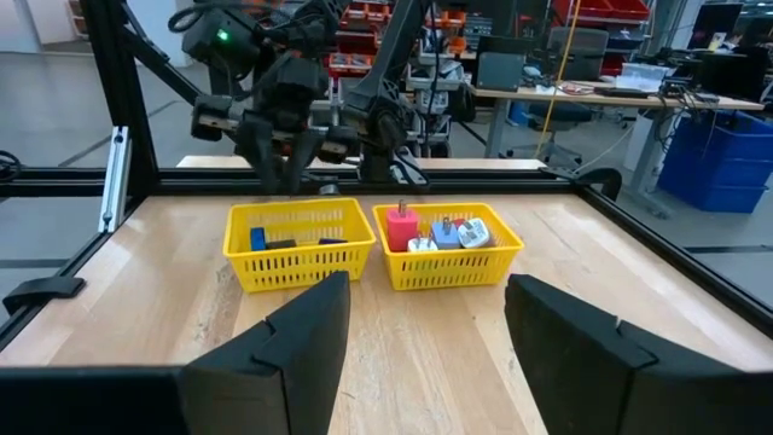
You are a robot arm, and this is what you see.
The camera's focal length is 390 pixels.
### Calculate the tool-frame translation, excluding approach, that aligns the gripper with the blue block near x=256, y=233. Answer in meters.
0.158 to the left / 0.111 down

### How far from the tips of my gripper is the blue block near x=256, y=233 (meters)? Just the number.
0.360

